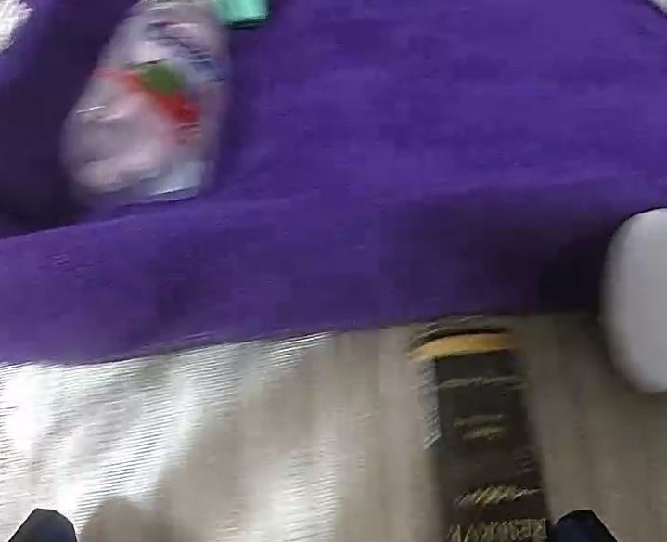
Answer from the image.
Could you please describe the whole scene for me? A purple cloth is spread across a pale surface, with a clear bottle that has a red and green design lying on it. A dark item with gold markings sits on the pale surface below the cloth, and a rounded white object is at the right edge. The image is blurry, and two dark gripper tips show at the bottom.
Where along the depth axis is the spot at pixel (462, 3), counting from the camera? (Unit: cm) About 21.3 centimetres from the camera.
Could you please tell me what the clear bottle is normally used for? It is normally used for holding a liquid.
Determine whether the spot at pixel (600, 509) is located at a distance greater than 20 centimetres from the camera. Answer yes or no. no
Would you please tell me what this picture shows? It shows a blurry, close view of a purple cloth with a clear bottle on it and a dark item with gold markings beside it on a pale surface.
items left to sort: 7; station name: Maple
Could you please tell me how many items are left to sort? 7 items
